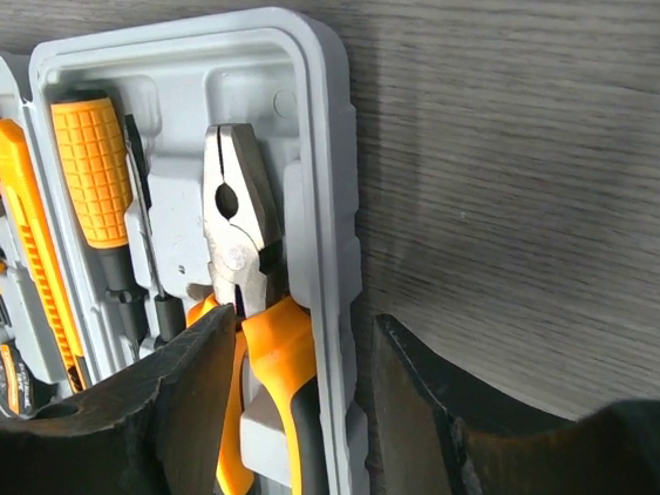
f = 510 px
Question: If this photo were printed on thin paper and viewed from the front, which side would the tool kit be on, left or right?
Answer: Left

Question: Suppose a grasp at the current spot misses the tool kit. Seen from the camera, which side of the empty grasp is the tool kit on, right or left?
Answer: Left

